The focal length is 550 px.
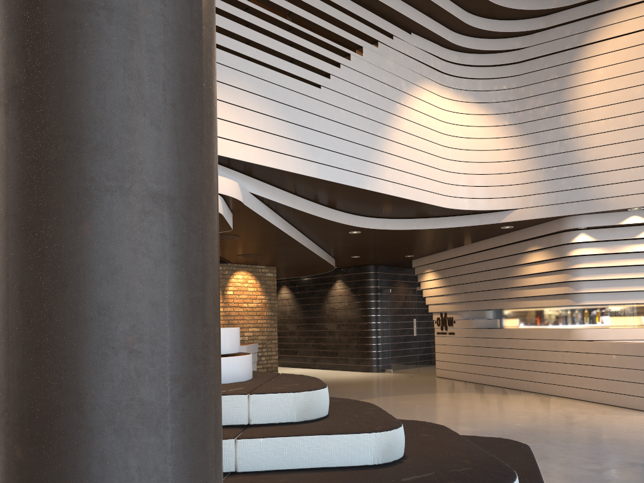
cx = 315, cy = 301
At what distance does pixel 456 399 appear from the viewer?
8.82 meters

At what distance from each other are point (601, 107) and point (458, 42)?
218cm

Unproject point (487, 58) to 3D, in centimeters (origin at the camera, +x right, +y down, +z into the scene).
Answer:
(256, -361, 825)

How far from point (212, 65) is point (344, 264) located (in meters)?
12.8

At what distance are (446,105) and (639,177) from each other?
2.77m

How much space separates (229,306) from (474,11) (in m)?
6.80

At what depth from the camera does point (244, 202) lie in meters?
5.80

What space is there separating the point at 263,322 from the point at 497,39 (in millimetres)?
6892

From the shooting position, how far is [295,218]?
760 cm

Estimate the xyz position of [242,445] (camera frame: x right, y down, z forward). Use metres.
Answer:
(-0.35, 0.69, 2.67)

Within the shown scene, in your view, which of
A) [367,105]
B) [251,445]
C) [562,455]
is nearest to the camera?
[251,445]

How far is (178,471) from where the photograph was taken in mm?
875

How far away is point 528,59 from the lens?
8.10 meters

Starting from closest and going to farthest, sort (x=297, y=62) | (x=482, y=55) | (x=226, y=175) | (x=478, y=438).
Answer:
1. (x=478, y=438)
2. (x=226, y=175)
3. (x=297, y=62)
4. (x=482, y=55)

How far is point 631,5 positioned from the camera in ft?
24.3

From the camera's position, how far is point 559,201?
785 cm

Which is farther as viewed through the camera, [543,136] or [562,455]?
[543,136]

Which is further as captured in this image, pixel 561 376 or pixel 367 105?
pixel 561 376

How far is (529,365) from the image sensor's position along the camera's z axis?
952cm

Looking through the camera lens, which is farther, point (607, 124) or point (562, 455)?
point (607, 124)

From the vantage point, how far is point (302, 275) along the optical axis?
14.7 m

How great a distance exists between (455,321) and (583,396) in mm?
3612

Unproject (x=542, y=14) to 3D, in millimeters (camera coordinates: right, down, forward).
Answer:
(3228, -4088, 7889)
